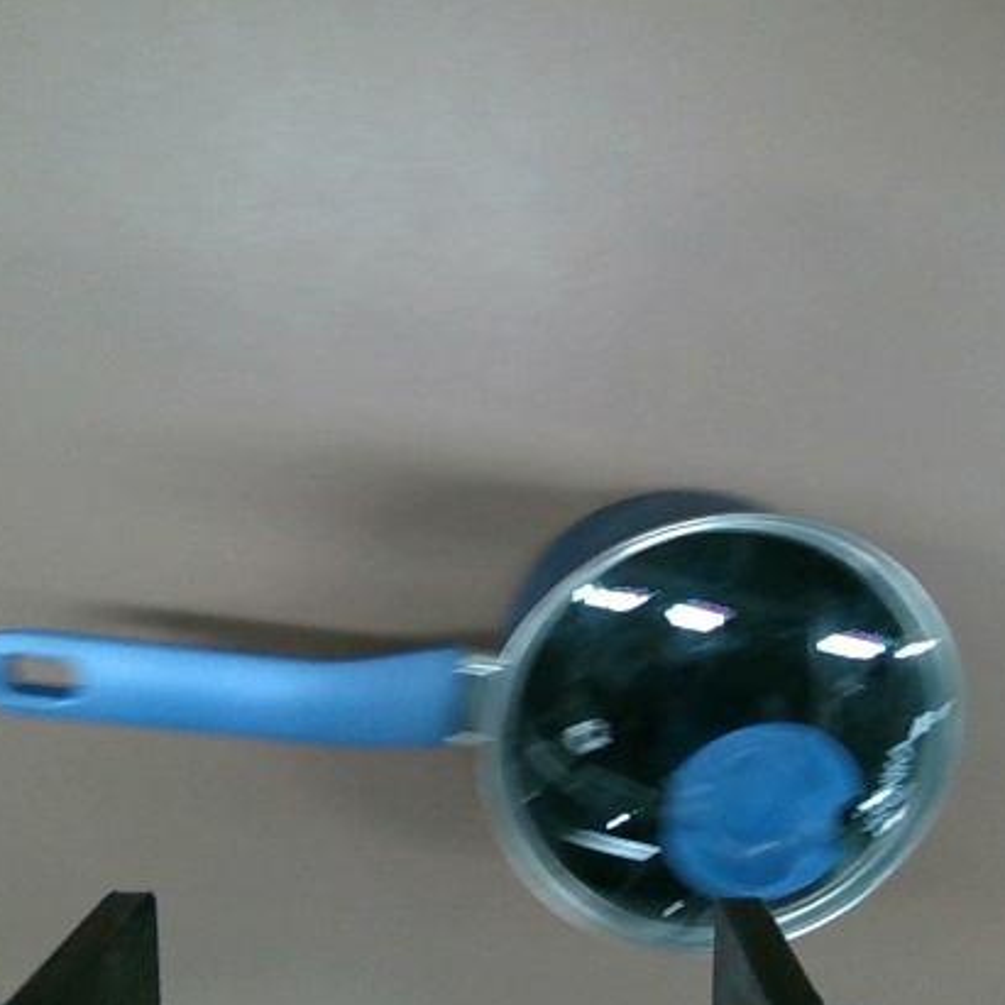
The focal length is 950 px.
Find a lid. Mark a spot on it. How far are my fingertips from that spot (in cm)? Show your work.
Where the fingertips would meet: at (439, 914), depth ≈ 16.4 cm
Lid: at (712, 629), depth ≈ 32.9 cm
Ahead = object depth − fingertip depth = 32.9 − 16.4 = 16.5 cm
Right of the fingertips ≈ 8.4 cm
Down from the fingertips ≈ -3.7 cm
Distance = √(ahead² + right² + down²) = √(16.5² + 8.4² + (-3.7)²) = 18.9 cm
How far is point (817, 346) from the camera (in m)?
0.394
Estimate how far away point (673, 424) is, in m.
0.400
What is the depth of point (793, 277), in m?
0.387
